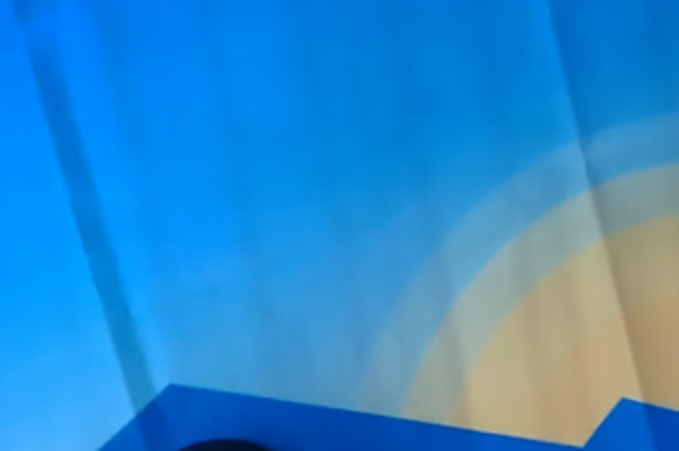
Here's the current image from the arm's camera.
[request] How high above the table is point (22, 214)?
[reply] Measured up from the table, point (22, 214) is at 0.0 cm.
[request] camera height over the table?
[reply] The lens's height over the table is 45.3 cm.
